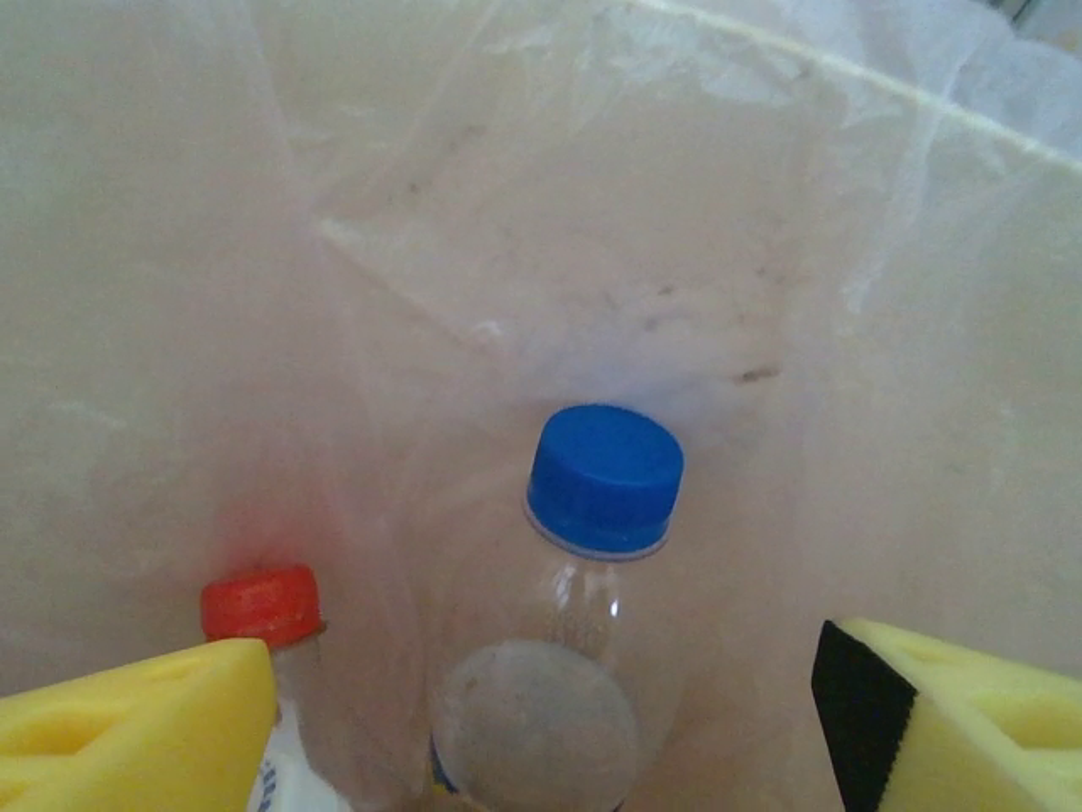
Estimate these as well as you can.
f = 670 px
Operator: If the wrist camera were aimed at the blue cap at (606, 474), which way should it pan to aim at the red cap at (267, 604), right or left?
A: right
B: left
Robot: B: left
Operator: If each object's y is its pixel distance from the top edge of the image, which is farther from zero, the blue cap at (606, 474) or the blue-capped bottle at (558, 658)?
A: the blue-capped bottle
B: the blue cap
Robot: A: the blue-capped bottle
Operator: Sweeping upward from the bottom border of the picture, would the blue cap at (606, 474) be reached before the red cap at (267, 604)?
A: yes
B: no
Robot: B: no
